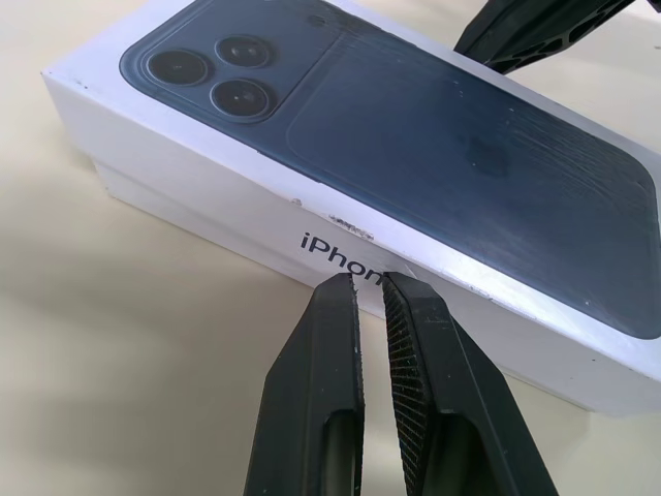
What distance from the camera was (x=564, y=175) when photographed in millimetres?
121

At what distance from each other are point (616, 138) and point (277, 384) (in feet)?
0.48

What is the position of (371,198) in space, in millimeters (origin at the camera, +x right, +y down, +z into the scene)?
(9, -12, 95)

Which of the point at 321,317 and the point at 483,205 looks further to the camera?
the point at 483,205

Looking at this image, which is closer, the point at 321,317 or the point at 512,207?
the point at 321,317

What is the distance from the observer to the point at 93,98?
9.0 cm

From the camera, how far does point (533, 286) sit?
0.310 ft

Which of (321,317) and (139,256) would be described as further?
(139,256)

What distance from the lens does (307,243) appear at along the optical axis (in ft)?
0.33

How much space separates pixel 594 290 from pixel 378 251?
55 mm

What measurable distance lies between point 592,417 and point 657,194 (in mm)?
75

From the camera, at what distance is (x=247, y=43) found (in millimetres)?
113

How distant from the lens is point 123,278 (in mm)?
114

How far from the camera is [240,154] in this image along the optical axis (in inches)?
3.61

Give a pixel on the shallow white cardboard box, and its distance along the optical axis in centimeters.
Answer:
[156, 190], 11.0 centimeters

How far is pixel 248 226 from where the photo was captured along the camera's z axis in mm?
106

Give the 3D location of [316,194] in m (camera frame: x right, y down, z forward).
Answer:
(-0.003, -0.012, 0.091)

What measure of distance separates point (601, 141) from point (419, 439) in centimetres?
12.8
